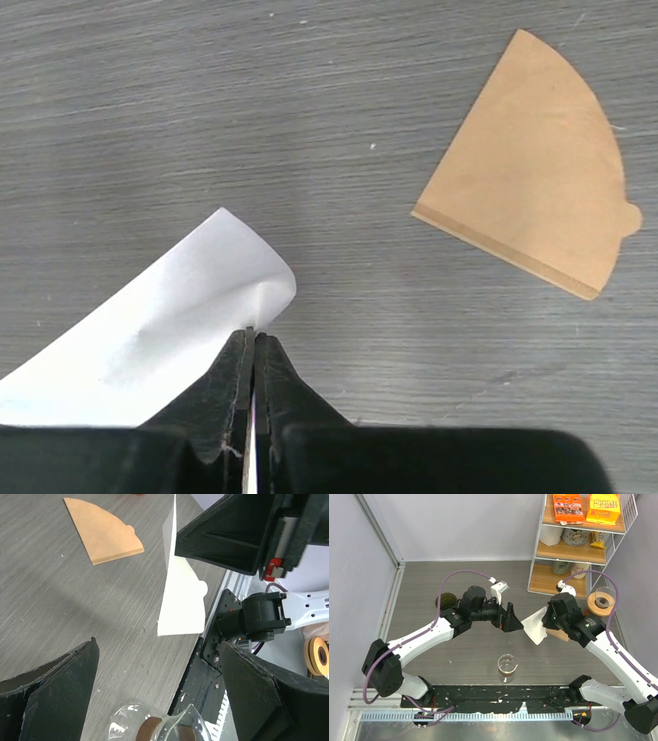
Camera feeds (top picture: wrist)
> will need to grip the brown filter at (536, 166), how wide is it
11.3 centimetres.
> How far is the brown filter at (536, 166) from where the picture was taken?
29.4 centimetres.
